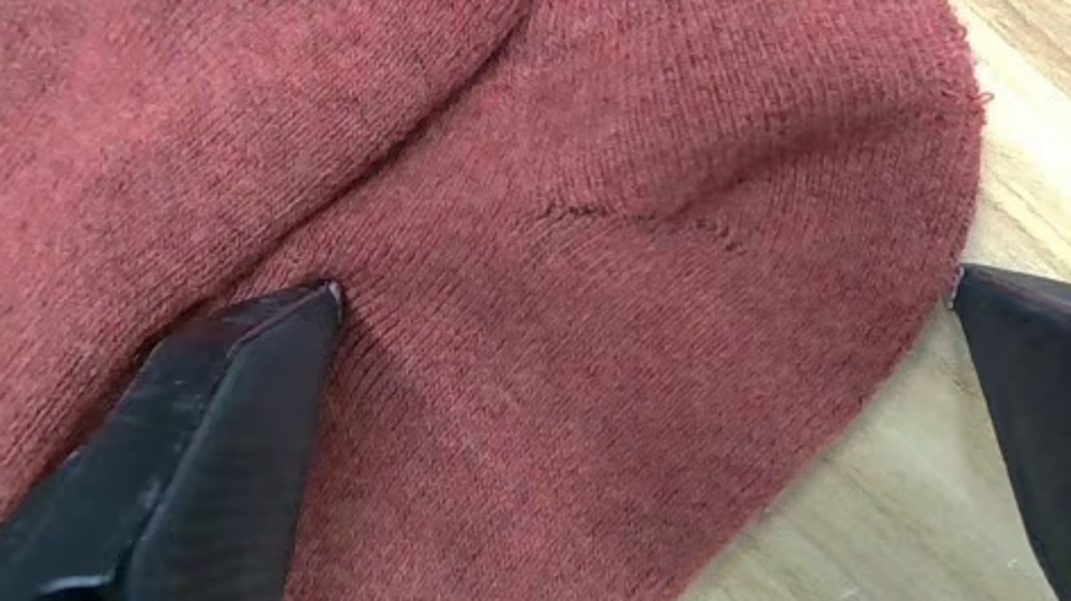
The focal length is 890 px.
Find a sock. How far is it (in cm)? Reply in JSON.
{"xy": [650, 264], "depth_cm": 9.9}
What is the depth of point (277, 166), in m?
0.094
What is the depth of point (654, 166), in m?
0.098
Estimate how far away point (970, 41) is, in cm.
10.5
